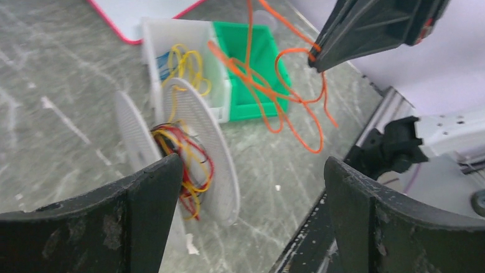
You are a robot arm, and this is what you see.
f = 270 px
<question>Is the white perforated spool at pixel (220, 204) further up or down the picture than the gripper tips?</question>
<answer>Down.</answer>
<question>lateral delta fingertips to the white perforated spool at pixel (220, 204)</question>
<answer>4.5 cm to the left.</answer>
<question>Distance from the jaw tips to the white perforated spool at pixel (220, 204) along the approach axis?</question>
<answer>Approx. 5.1 cm.</answer>
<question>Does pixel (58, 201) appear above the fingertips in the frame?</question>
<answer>No.</answer>
